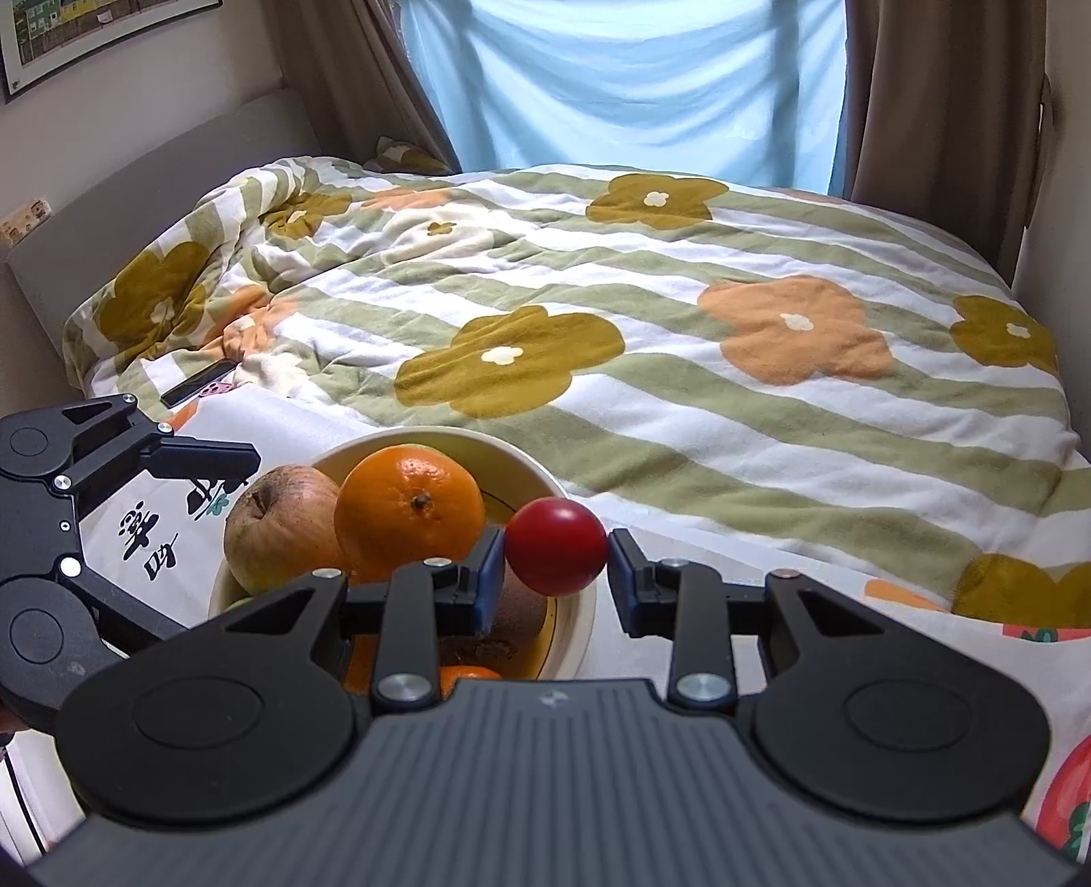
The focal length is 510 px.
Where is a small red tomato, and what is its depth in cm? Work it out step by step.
Pixel: (556, 544)
Opposite edges: (518, 509), (591, 582)
Size in pixels = √((591 − 518)² + (582 − 509)²) = 103 px
Physical size ≈ 3.1 cm
Depth = focal length × physical size ÷ size in pixels = 510 × 3.1 ÷ 103 = 15.3 cm
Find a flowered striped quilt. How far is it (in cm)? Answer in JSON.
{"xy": [682, 341], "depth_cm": 65.0}
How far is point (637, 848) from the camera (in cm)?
3.1
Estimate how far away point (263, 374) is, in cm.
75.1
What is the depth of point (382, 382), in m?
0.701
